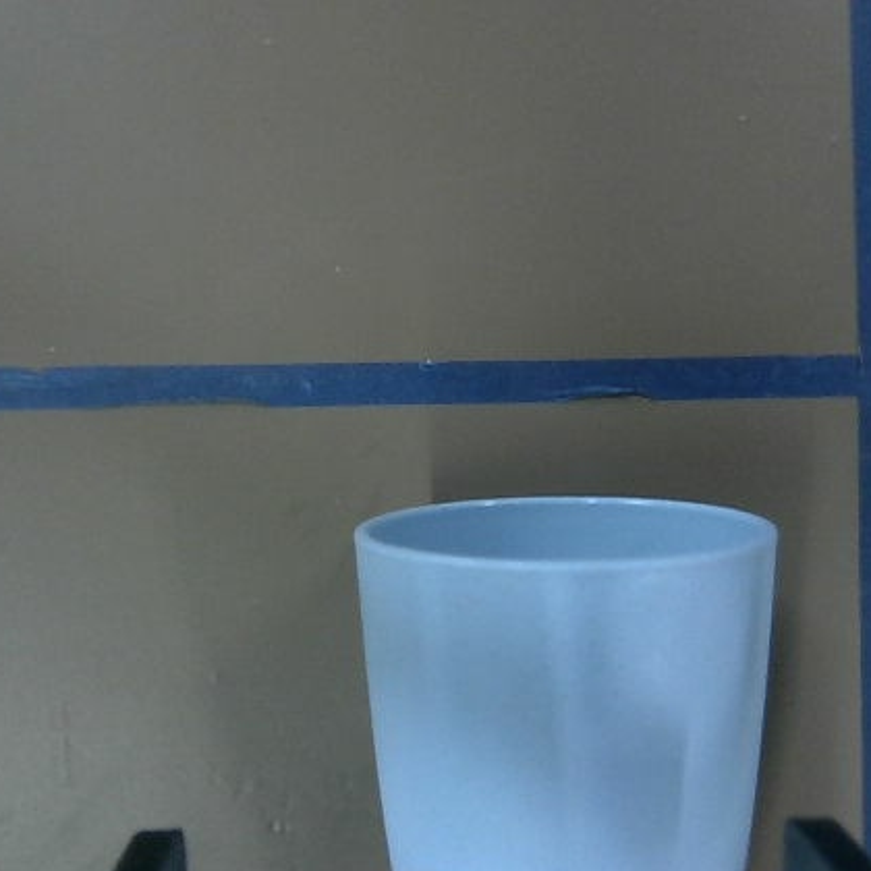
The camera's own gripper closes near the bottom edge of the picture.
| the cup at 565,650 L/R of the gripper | right |
